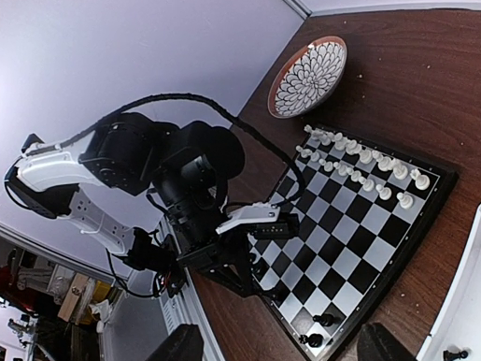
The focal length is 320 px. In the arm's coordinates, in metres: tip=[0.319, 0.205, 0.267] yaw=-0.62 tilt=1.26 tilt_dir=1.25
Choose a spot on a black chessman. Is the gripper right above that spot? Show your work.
Black chessman: at (449, 356)
Spot straight below the gripper: (462, 357)
Error right in the image ≈ -0.011 m
Error up in the image ≈ 0.003 m
Image right, in the arm's axes = (cos(yaw), sin(yaw)) = (cos(-0.62), sin(-0.62)) = (0.814, -0.581)
Image up, in the arm's axes = (-sin(yaw), cos(yaw)) = (0.581, 0.814)
Move = error right · image right + error up · image up = -0.011 · (0.814, -0.581) + 0.003 · (0.581, 0.814) = (-0.007, 0.009) m
New position = tip + move = (0.319, 0.205) + (-0.007, 0.009) = (0.312, 0.214) m
Length of the move = √((-0.007)² + 0.009²) = 0.011 m
Lined up (within 0.02 m)? 0.011 < 0.02, so yes
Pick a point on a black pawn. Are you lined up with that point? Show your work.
Black pawn: at (327, 319)
Spot straight below the gripper: (462, 357)
Error right in the image ≈ -0.141 m
Error up in the image ≈ 0.079 m
Image right, in the arm's axes = (cos(yaw), sin(yaw)) = (cos(-0.62), sin(-0.62)) = (0.814, -0.581)
Image up, in the arm's axes = (-sin(yaw), cos(yaw)) = (0.581, 0.814)
Move = error right · image right + error up · image up = -0.141 · (0.814, -0.581) + 0.079 · (0.581, 0.814) = (-0.069, 0.146) m
New position = tip + move = (0.319, 0.205) + (-0.069, 0.146) = (0.250, 0.351) m
Length of the move = √((-0.069)² + 0.146²) = 0.161 m
Lined up (within 0.02 m)? 0.161 ≥ 0.02, so no
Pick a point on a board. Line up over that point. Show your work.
Board: at (358, 239)
Spot straight below the gripper: (462, 357)
Error right in the image ≈ -0.086 m
Error up in the image ≈ 0.166 m
Image right, in the arm's axes = (cos(yaw), sin(yaw)) = (cos(-0.62), sin(-0.62)) = (0.814, -0.581)
Image up, in the arm's axes = (-sin(yaw), cos(yaw)) = (0.581, 0.814)
Move = error right · image right + error up · image up = -0.086 · (0.814, -0.581) + 0.166 · (0.581, 0.814) = (0.026, 0.185) m
New position = tip + move = (0.319, 0.205) + (0.026, 0.185) = (0.345, 0.390) m
Length of the move = √(0.026² + 0.185²) = 0.187 m
Lined up to begin with (within 0.02 m)? 0.187 ≥ 0.02, so no
